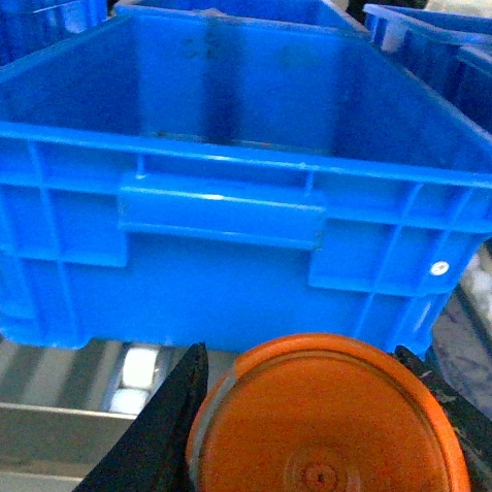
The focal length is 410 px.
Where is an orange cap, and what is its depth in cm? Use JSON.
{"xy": [313, 412], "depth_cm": 6.7}
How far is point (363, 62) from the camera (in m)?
0.505
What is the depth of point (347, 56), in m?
0.551
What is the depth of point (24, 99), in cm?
28.6
